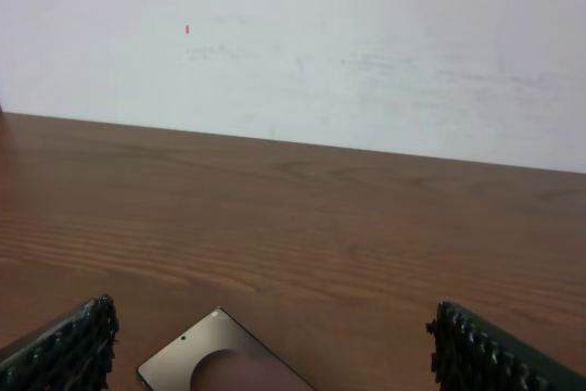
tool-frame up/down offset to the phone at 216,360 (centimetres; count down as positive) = 14.1
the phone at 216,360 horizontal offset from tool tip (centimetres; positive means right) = -4.6
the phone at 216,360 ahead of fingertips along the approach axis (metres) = 0.102
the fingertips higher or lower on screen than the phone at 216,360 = higher
